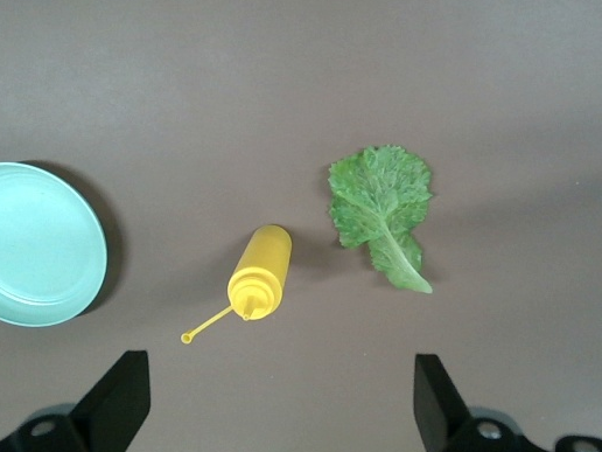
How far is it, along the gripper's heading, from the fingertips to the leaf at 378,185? Around 0.332 metres forward.
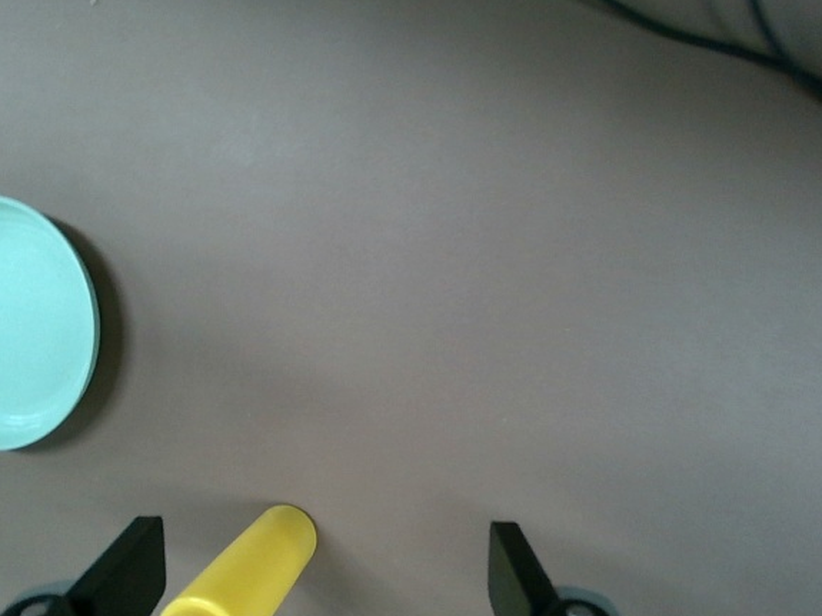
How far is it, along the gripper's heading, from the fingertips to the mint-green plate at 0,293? Around 0.295 metres forward.
